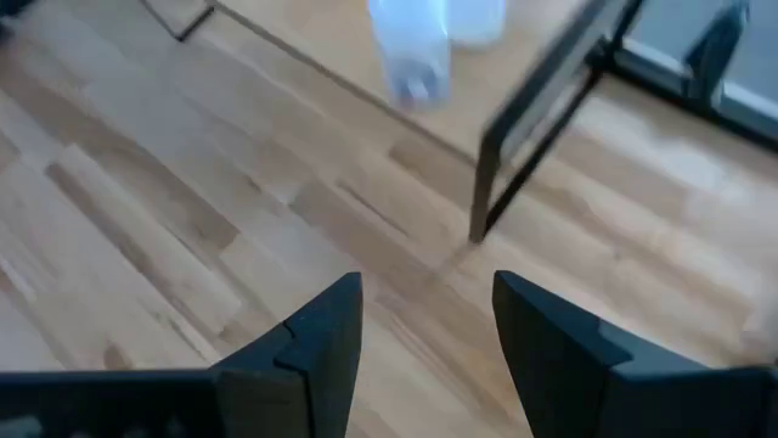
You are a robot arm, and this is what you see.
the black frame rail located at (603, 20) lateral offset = Right 3.3 inches.
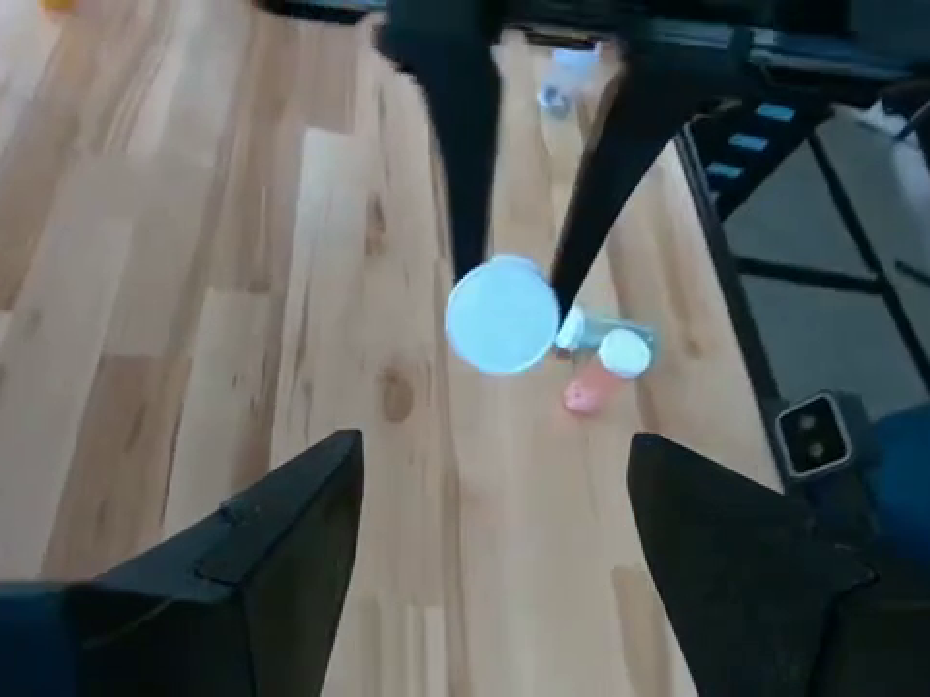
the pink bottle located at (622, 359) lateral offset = Right 3.1 inches.
